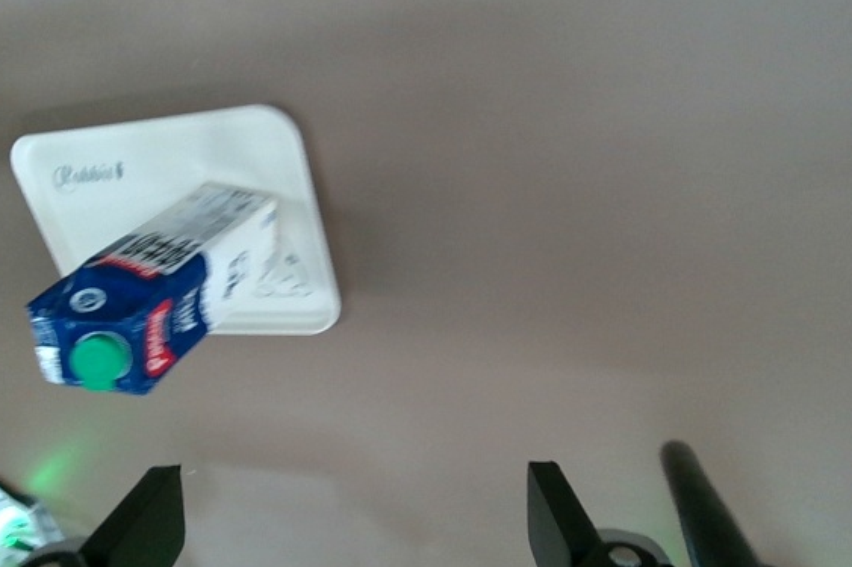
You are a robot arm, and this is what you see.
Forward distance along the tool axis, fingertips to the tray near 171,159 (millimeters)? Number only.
368

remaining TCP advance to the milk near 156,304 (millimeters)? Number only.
211

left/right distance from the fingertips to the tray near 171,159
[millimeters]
182 left

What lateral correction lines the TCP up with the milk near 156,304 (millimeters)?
138 left

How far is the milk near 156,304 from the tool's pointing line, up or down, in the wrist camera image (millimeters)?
7 up

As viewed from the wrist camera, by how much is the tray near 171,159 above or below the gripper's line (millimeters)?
107 up

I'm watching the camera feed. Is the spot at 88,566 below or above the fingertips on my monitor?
below

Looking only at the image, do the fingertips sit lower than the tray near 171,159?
yes

